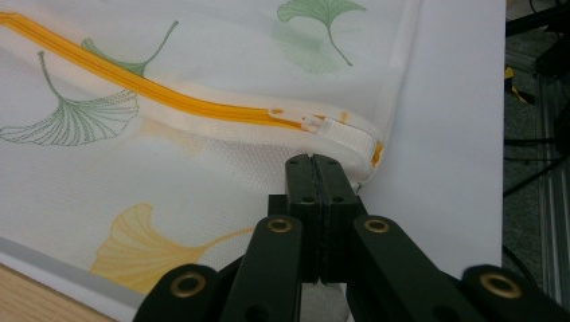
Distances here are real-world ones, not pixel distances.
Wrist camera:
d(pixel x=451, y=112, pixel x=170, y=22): 17 centimeters
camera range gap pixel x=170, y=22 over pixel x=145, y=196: 5 centimeters
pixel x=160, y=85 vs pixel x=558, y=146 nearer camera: pixel x=160, y=85
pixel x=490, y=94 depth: 17 centimeters
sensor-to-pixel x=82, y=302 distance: 11 centimeters
